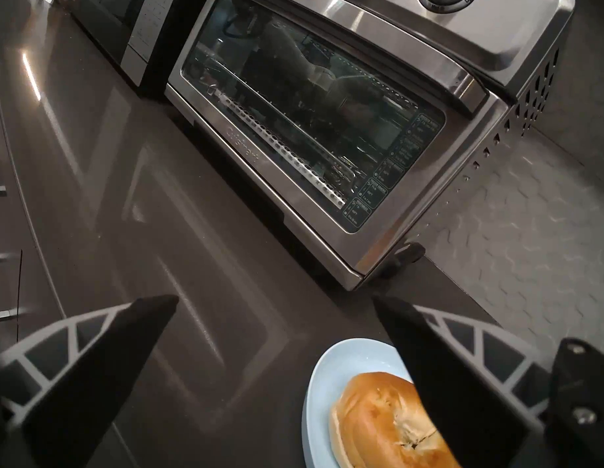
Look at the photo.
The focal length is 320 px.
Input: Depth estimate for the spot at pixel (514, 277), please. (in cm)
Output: Roughly 54.9 cm.
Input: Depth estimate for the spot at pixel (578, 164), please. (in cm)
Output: Roughly 47.2 cm.
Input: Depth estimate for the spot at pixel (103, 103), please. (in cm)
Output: Roughly 38.5 cm.
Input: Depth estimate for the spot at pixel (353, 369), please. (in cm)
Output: Roughly 26.0 cm.
